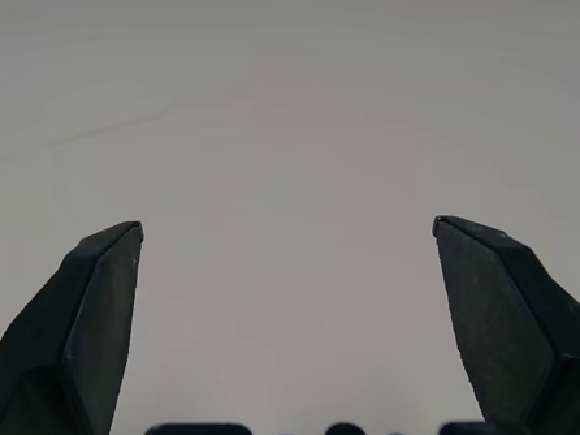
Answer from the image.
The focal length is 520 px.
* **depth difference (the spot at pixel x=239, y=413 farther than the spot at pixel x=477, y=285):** 9 cm.
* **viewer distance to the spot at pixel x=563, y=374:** 8 cm.
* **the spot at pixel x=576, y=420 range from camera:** 8 cm.
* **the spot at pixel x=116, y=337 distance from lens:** 10 cm.
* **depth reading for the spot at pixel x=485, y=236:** 11 cm.
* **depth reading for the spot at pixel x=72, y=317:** 8 cm.
